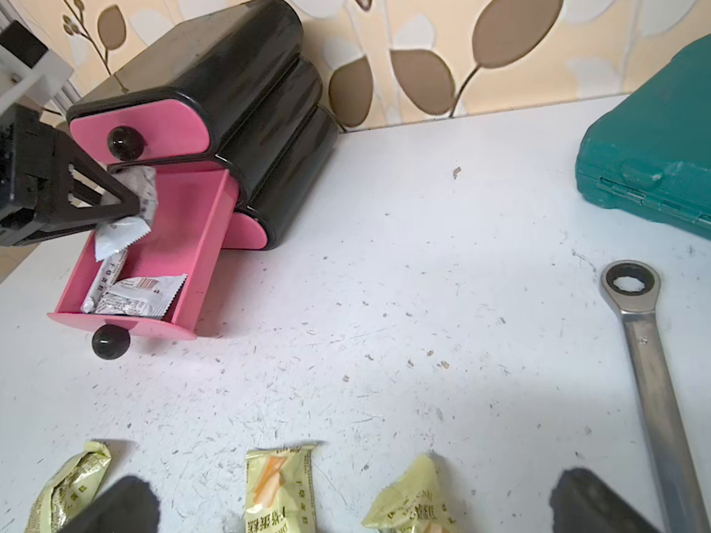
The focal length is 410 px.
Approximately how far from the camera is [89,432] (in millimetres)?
378

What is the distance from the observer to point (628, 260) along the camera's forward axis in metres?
0.31

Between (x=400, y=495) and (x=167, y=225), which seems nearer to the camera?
(x=400, y=495)

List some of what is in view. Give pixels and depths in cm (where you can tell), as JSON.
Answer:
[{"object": "drawer", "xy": [192, 237]}, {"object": "ratchet wrench", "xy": [654, 391], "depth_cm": 25.6}]

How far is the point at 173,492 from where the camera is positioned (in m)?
0.31

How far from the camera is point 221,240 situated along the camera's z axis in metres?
0.39

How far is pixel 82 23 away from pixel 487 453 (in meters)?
0.73

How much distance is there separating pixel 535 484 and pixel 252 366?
23.6 cm

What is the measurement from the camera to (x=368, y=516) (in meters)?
0.25

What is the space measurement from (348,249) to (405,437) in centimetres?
19.8

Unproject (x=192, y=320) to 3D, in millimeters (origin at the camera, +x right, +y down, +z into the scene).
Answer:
(-144, 45, 362)

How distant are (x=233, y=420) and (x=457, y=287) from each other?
0.704 feet

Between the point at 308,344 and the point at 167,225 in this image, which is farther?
the point at 167,225

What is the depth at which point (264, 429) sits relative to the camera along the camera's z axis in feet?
1.07

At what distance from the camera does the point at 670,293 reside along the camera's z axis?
29.6cm

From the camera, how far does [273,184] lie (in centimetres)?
45.2

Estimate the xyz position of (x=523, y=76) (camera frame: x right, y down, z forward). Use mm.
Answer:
(190, -202, 476)

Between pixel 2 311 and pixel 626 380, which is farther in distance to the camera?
pixel 2 311
